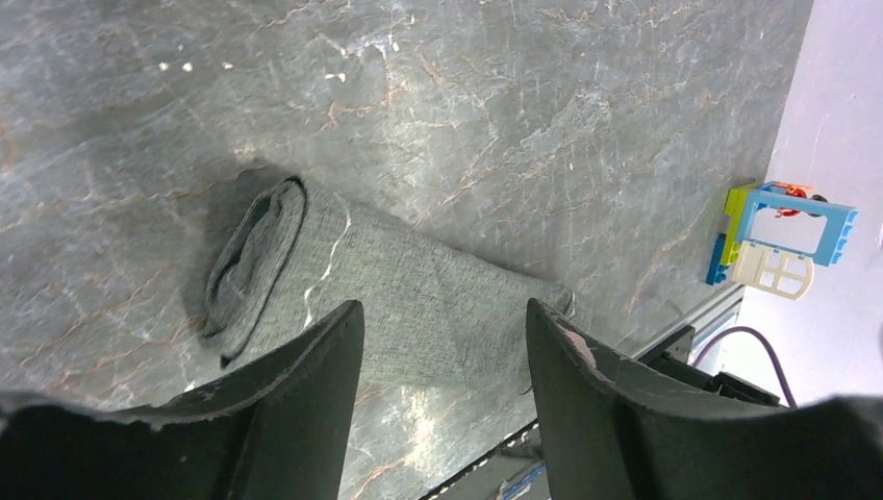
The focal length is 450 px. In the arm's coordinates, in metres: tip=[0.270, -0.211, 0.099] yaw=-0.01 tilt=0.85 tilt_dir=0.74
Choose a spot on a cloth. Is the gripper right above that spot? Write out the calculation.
Cloth: pixel (317, 252)
Going straight down, the gripper lands at: (343, 252)
Offset right in the image ≈ -0.012 m
Offset up in the image ≈ 0.004 m
Image right, in the arm's axes = (cos(yaw), sin(yaw)) = (cos(-0.01), sin(-0.01)) = (1.000, -0.010)
Image up, in the arm's axes = (-sin(yaw), cos(yaw)) = (0.010, 1.000)
Move = offset right * image right + offset up * image up = -0.012 * (1.000, -0.010) + 0.004 * (0.010, 1.000) = (-0.012, 0.004) m
Target = tip + move = (0.270, -0.211) + (-0.012, 0.004) = (0.258, -0.207) m
Distance to move = sqrt((-0.012)^2 + 0.004^2) = 0.013 m
Lined up (within 0.02 m)? 0.013 < 0.02, so yes
